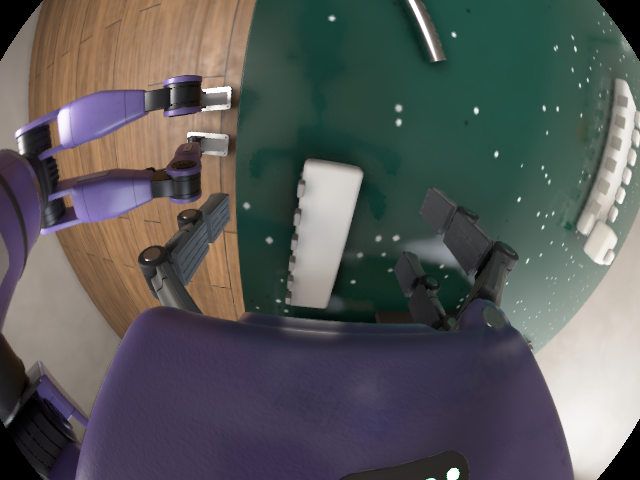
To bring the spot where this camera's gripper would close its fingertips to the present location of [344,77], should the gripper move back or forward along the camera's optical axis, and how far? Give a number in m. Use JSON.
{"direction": "back", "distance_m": 0.018}

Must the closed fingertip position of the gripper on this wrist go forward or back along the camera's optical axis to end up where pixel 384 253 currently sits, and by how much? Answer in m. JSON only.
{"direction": "forward", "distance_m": 0.071}

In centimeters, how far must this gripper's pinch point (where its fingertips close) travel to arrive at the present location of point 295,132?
7.0

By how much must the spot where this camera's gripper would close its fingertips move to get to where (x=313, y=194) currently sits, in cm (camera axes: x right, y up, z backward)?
(-0.8, 2.0, -1.8)

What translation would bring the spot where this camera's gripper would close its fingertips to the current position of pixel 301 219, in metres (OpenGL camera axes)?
(-0.018, 0.002, -0.031)

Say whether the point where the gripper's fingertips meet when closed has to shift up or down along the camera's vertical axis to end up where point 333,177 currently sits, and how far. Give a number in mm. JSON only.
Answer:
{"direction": "up", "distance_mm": 32}

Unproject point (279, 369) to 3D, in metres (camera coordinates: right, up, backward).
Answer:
(-0.005, -0.017, -0.026)

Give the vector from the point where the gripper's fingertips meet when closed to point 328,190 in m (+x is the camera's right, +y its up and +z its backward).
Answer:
(0.004, 0.023, -0.016)

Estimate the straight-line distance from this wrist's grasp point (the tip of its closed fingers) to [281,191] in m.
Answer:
0.055

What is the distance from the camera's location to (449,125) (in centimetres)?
14.3

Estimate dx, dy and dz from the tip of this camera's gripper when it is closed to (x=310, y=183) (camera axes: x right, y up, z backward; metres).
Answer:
(-0.010, 0.028, -0.013)

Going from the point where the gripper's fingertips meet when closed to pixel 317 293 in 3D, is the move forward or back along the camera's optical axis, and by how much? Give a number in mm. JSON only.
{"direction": "forward", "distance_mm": 80}

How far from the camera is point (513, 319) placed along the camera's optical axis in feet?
1.078

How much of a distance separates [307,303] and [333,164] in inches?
5.92

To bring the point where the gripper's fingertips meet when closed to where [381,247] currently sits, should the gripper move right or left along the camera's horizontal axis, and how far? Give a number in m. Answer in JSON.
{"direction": "right", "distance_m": 0.058}

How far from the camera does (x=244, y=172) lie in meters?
0.169

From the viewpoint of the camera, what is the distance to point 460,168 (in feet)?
0.538

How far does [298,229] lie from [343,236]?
0.038m

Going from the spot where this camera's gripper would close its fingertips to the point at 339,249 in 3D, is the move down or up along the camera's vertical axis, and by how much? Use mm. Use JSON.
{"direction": "down", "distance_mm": 22}

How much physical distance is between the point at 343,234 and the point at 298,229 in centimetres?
3.8
